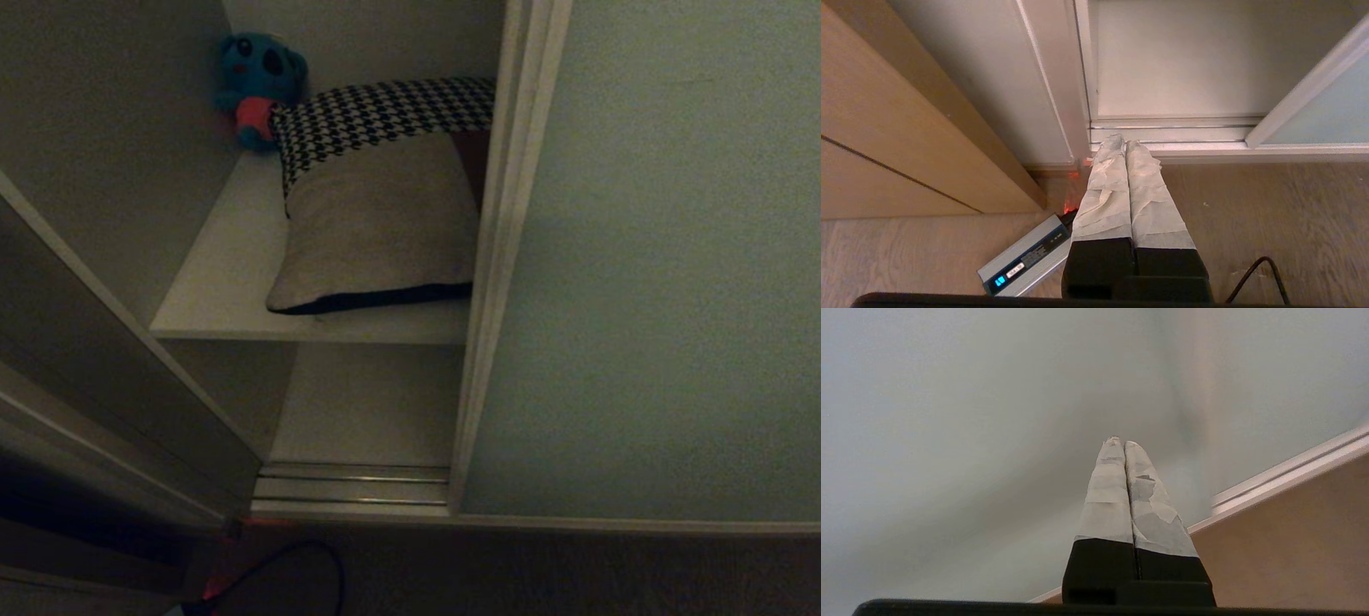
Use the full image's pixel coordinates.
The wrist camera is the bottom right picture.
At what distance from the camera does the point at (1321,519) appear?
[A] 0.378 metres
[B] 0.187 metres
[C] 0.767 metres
C
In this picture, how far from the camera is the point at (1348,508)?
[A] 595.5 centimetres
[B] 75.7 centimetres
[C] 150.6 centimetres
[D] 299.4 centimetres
B
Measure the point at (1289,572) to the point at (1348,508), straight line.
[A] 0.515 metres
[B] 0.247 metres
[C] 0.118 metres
B
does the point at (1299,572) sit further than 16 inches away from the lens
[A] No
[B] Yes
B
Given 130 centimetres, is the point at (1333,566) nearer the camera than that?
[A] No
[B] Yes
B
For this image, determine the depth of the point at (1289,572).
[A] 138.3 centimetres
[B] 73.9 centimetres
B
